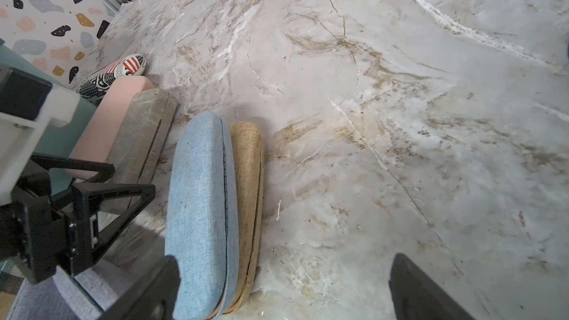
Q1. lateral offset of the light blue case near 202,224 from the end effector's fingertips. (Unit: m)
A1. Left 0.060 m

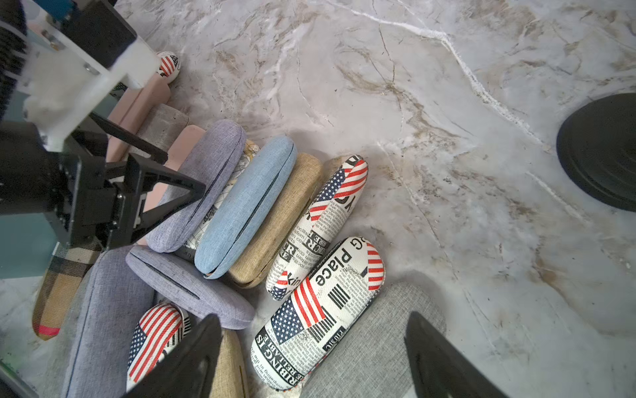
Q2. lateral offset of the flag-printed newsprint case near 325,304 from the end effector's fingertips. (Unit: m)
A2. Right 0.011 m

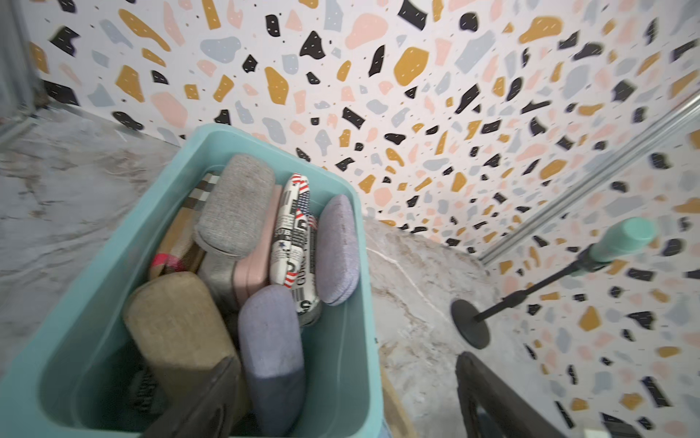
Q3. lateral offset of the teal tub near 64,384 from the end effector's fingertips. (Unit: m)
A3. Left 0.171 m

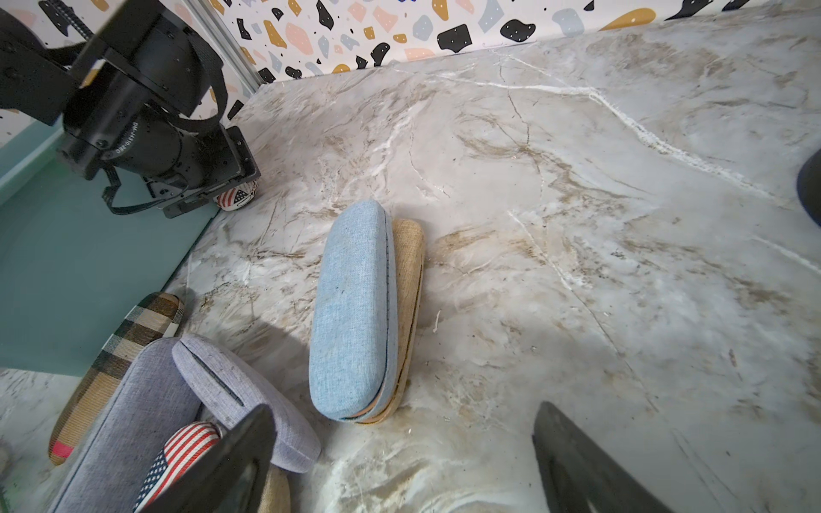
Q4. lateral offset of the light blue case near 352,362 from the end effector's fingertips. (Unit: m)
A4. Left 0.032 m

